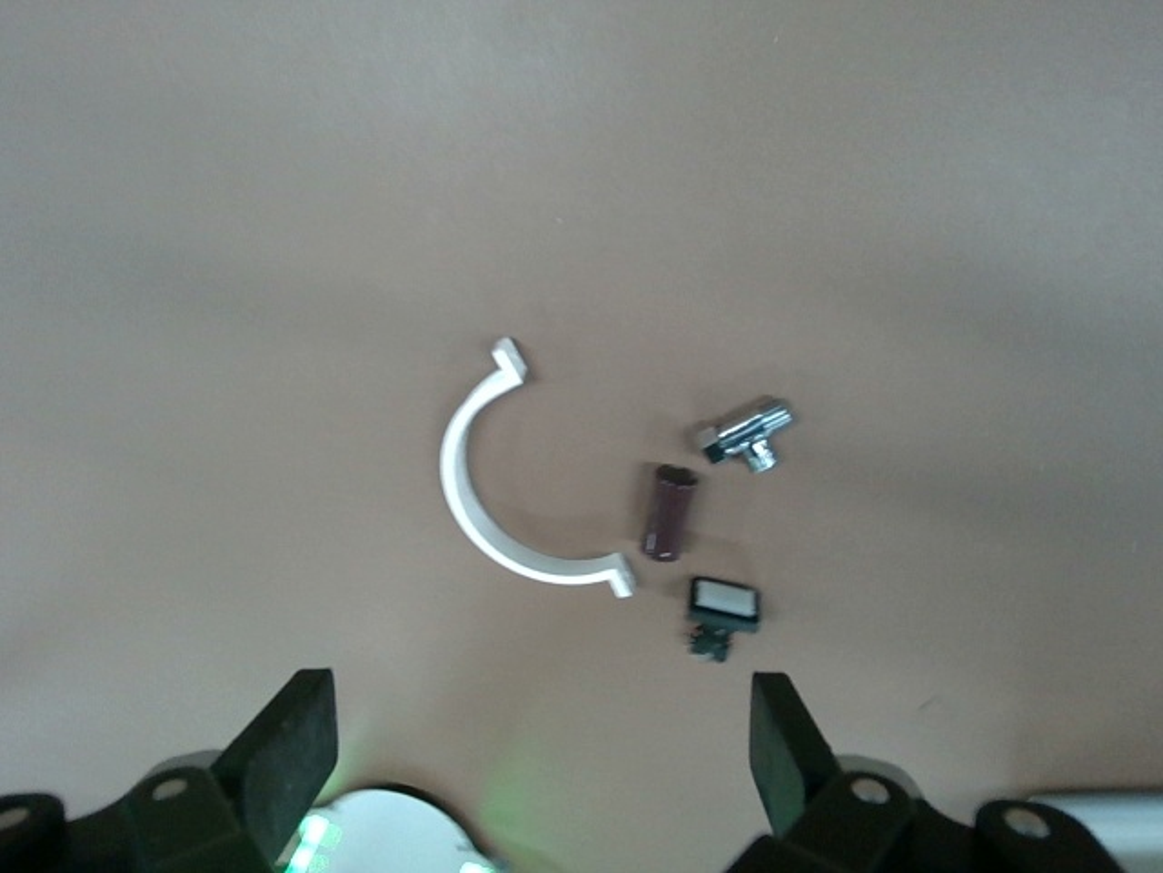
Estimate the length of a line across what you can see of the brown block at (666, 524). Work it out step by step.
Actual size: about 6.8 cm
Endpoints: (660, 561), (677, 466)
Size in the image = sqrt((677 - 660)^2 + (561 - 466)^2) = 97 px
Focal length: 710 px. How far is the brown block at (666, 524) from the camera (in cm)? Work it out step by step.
Depth = focal length * actual size / size in the image = 710 * 6.8 / 97 = 49.8 cm
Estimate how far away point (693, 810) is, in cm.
60.3
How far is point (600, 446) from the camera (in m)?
0.487
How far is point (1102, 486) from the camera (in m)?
0.446
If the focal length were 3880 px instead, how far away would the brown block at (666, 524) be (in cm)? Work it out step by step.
Depth = focal length * actual size / size in the image = 3880 * 6.8 / 97 = 272.0 cm
